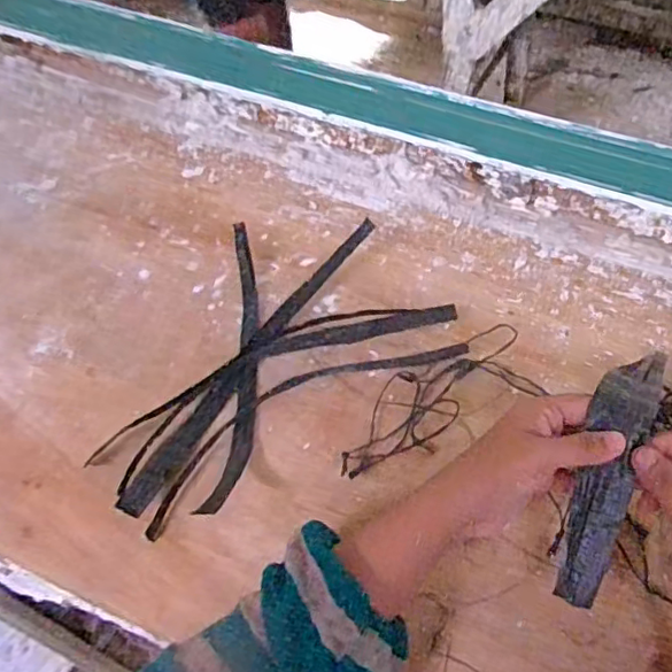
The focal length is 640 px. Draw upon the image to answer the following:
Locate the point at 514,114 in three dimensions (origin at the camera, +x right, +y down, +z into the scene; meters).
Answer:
(0.195, -0.242, 0.663)

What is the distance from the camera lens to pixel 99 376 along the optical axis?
0.555 m

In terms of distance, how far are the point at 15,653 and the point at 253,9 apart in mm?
1423

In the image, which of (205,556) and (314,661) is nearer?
(314,661)

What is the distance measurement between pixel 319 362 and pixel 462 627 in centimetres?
23.4

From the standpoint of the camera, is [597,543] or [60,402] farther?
[60,402]

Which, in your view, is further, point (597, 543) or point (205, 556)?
point (205, 556)

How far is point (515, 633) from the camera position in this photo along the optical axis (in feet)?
1.304

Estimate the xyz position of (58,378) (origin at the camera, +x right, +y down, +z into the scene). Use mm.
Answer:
(-213, 32, 559)

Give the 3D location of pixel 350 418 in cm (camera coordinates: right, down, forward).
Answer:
(1.6, 6.4, 50.8)

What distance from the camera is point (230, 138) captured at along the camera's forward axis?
75.6 cm

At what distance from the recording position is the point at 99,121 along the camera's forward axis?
794 mm

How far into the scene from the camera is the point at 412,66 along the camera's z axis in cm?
242.8

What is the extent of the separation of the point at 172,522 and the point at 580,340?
1.139ft

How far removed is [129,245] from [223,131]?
0.198 metres

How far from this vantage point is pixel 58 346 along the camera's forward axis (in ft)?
1.903

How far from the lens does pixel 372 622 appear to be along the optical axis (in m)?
0.354

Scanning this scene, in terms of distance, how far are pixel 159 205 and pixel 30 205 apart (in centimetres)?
12.2

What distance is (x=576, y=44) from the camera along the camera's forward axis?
7.256 feet

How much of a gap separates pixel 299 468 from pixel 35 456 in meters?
0.193

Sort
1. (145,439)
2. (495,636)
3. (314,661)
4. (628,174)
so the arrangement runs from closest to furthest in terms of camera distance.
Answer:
1. (314,661)
2. (495,636)
3. (145,439)
4. (628,174)

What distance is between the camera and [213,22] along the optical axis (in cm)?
154.3

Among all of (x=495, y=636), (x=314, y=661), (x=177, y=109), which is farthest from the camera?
(x=177, y=109)
